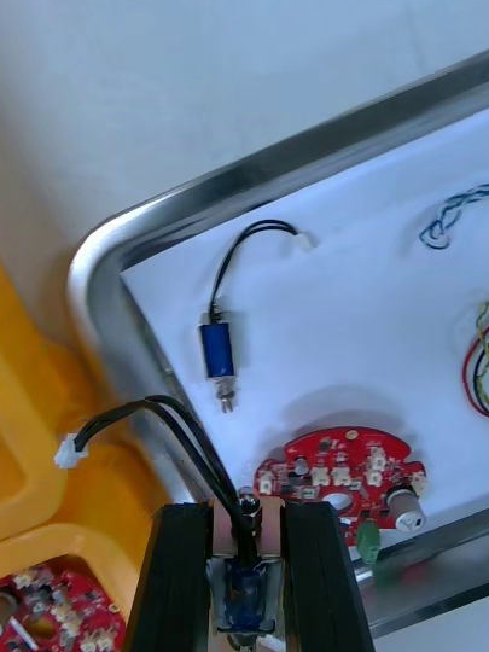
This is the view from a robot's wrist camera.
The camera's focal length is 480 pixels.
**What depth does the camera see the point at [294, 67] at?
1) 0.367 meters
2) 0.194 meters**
2

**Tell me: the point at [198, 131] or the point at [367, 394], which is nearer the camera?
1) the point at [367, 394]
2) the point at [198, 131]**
2

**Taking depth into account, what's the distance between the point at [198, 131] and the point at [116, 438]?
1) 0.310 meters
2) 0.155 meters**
2

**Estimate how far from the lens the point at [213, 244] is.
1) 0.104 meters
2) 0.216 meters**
2

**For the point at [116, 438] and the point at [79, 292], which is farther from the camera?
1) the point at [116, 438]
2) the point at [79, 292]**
1

